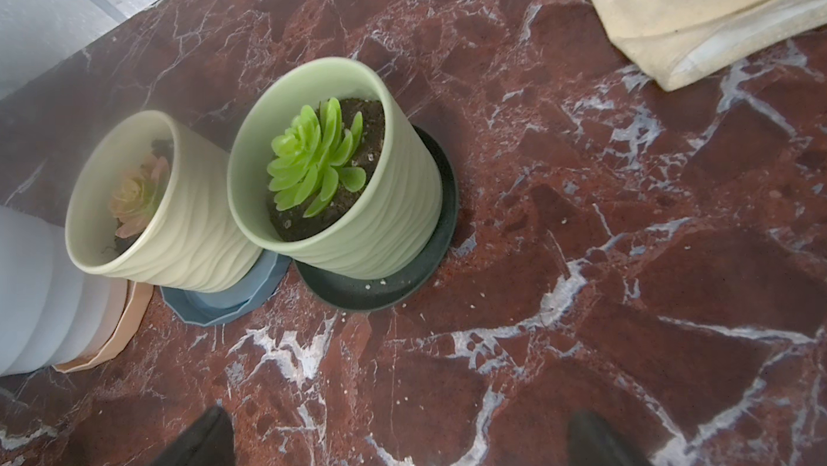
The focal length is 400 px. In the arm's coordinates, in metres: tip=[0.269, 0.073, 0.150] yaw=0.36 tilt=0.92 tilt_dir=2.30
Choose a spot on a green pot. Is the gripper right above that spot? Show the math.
Green pot: pixel (377, 208)
Going straight down, the gripper lands at: (511, 392)
Offset right in the picture ≈ -0.040 m
Offset up in the picture ≈ 0.077 m
Picture right, in the arm's axes = (cos(yaw), sin(yaw)) = (cos(0.36), sin(0.36)) = (0.936, 0.352)
Picture up, in the arm's axes = (-sin(yaw), cos(yaw)) = (-0.352, 0.936)
Move = offset right × picture right + offset up × picture up = -0.040 × (0.936, 0.352) + 0.077 × (-0.352, 0.936) = (-0.065, 0.058) m
Target = tip + move = (0.269, 0.073) + (-0.065, 0.058) = (0.204, 0.131) m
Length of the move = √((-0.065)² + 0.058²) = 0.087 m
Lined up (within 0.02 m)? 0.087 ≥ 0.02, so no
